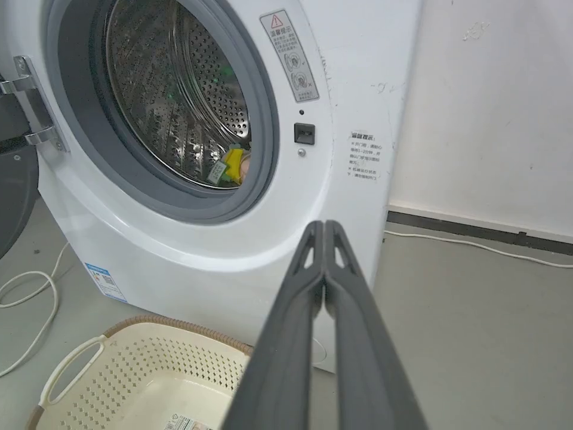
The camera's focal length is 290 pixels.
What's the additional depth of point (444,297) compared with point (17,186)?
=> 22.9 cm
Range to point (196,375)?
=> 57.1 cm
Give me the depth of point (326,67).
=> 24.7 cm
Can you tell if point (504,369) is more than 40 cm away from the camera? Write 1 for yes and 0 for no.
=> 1
